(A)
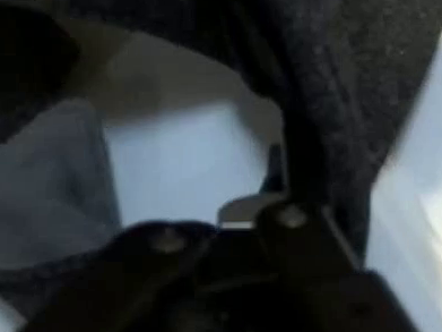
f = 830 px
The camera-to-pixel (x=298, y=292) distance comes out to ten centimetres.
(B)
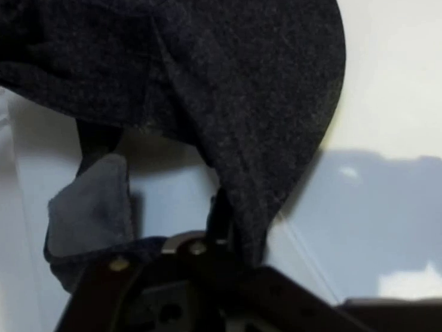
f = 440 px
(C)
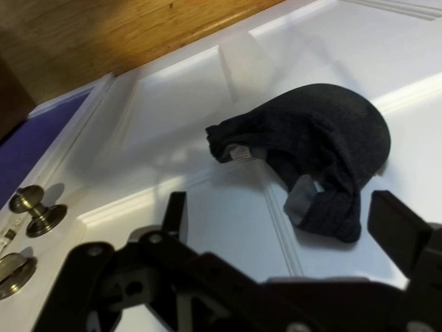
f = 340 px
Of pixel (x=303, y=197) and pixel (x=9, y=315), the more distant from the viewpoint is pixel (x=9, y=315).
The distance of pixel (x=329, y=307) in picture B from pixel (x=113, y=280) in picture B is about five centimetres.
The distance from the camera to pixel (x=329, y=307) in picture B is nine centimetres.
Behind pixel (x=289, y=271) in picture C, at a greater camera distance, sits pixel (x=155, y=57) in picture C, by one hundred two centimetres.
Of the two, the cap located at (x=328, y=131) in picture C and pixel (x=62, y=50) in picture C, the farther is pixel (x=62, y=50) in picture C.
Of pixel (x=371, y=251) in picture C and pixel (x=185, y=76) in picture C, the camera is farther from pixel (x=185, y=76) in picture C.
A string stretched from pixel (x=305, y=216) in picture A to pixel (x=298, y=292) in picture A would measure three centimetres.
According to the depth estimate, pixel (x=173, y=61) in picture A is twenty-five centimetres from the camera.
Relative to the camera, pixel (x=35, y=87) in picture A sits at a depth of twenty-five centimetres.
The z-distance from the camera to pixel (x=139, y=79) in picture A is twenty-five centimetres.
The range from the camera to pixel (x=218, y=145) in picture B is fourteen centimetres.
